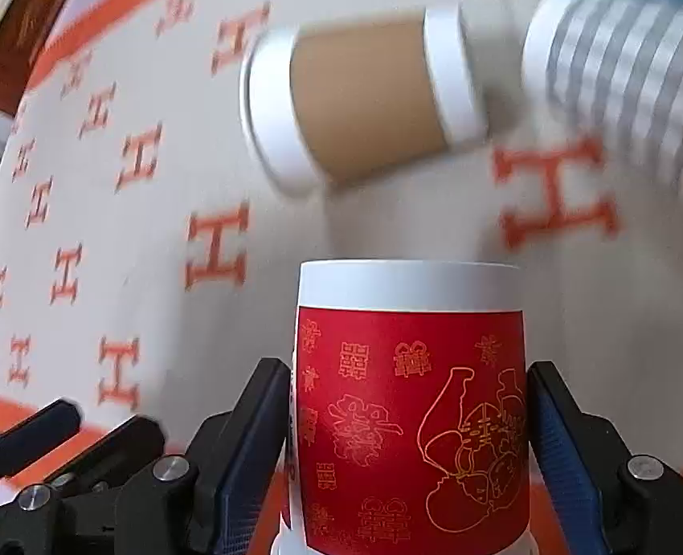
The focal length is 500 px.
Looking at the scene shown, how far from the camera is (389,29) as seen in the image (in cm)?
16.8

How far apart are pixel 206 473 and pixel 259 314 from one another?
0.158 meters

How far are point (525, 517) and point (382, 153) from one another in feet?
0.455

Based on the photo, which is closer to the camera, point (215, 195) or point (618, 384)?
point (618, 384)

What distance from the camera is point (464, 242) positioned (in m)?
0.194

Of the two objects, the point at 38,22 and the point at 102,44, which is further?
the point at 38,22

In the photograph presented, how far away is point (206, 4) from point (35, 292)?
0.911 ft

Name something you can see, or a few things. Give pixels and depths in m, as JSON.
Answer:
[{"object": "red paper cup", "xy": [412, 439], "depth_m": 0.090}]

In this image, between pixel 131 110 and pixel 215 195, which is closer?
pixel 215 195

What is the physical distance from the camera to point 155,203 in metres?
0.301

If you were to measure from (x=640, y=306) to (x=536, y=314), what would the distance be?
4.0cm

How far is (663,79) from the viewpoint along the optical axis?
11.1cm

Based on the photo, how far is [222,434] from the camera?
9.0 centimetres

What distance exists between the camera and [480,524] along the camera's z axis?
0.295 ft

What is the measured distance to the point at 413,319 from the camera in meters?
0.094

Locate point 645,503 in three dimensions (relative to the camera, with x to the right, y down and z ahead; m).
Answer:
(0.047, 0.038, 0.062)

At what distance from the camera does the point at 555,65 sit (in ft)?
0.473

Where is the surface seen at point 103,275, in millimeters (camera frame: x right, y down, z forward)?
(-165, 1, 313)
